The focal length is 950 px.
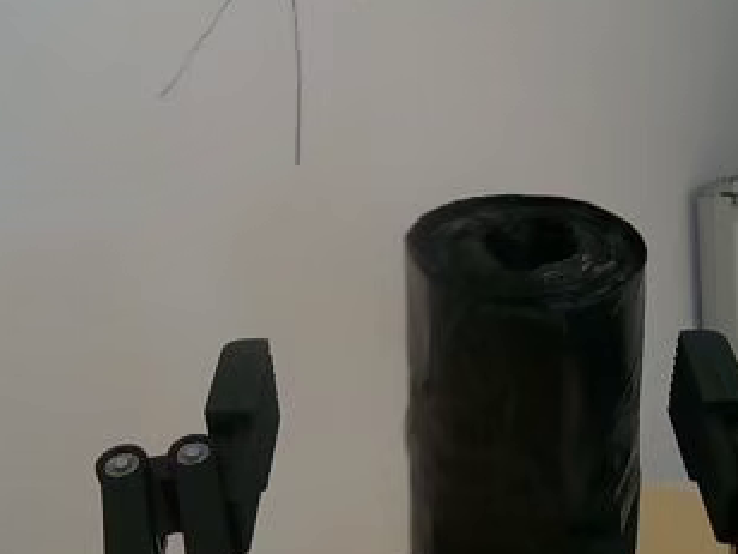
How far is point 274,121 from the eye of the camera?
42.5cm

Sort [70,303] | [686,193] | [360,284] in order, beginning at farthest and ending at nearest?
[686,193] → [360,284] → [70,303]

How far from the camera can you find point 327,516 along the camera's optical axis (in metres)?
0.487

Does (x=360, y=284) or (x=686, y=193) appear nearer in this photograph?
(x=360, y=284)

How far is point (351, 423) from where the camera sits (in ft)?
1.597

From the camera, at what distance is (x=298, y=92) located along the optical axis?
43.1 centimetres

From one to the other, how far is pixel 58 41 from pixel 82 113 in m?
0.028

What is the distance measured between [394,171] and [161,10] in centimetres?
15.0

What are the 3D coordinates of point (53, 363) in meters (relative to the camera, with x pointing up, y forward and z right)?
(-0.033, 0.373, -0.120)

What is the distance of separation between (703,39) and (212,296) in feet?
1.549

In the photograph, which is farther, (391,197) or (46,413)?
(391,197)

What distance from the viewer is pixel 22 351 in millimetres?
363

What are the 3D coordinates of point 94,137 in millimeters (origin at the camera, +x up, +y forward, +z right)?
(53, 367, -104)

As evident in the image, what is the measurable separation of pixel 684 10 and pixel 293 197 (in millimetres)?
394

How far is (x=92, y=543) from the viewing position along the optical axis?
39.8 cm

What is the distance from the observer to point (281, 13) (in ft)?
1.370

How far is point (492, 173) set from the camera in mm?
537

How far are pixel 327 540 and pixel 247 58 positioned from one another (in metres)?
0.245

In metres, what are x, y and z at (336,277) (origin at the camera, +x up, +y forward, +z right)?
(0.000, 0.465, -0.015)

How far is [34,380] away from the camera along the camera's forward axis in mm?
368

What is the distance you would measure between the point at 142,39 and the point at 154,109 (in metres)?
0.027

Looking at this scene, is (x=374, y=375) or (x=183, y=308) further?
(x=374, y=375)

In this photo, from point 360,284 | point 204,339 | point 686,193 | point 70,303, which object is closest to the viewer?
point 70,303
